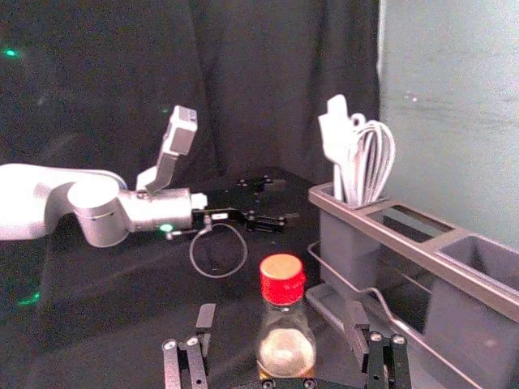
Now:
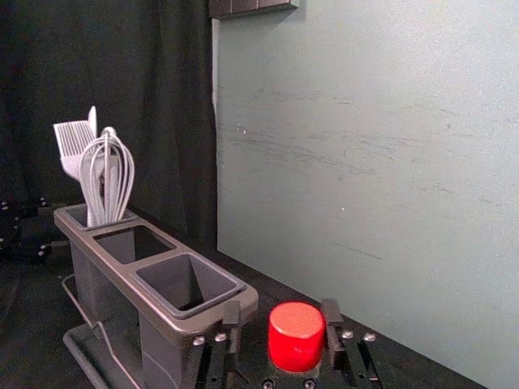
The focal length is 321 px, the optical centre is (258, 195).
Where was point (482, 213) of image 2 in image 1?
out of view
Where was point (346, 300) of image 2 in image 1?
out of view
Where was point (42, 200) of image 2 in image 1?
[266, 177]
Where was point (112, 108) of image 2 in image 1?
[284, 88]
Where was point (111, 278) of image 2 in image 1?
[408, 253]
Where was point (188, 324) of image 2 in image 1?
out of view
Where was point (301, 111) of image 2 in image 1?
[496, 70]
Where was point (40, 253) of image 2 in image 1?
[281, 223]
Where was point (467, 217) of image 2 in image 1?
out of view
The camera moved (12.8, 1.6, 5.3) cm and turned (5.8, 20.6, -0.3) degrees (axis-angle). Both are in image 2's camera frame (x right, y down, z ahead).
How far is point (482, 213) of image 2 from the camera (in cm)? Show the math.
Match in image 1: out of view, so can't triangulate
Depth by eye ≈ 56.2 cm
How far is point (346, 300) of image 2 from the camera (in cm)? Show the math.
Match in image 1: out of view, so can't triangulate
Depth by eye ≈ 78.5 cm
